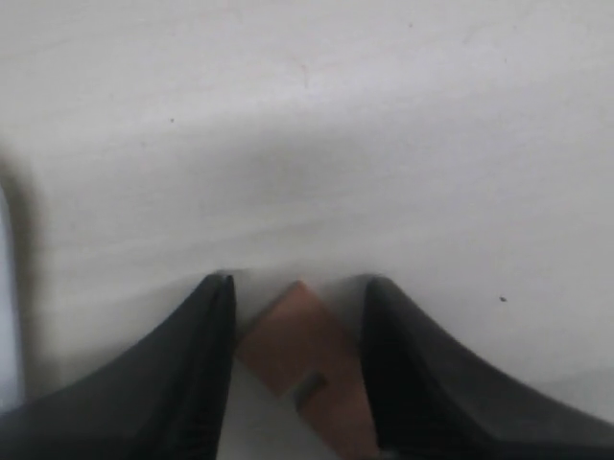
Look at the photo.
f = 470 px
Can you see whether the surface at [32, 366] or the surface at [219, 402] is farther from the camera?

The surface at [32, 366]

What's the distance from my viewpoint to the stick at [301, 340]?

Around 4.8 inches

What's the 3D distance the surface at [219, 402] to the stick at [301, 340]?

Around 1.1 inches

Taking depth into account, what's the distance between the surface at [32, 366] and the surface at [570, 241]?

Around 5.7 inches

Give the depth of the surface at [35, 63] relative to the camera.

Around 4.7 inches

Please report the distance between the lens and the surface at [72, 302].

Around 4.9 inches

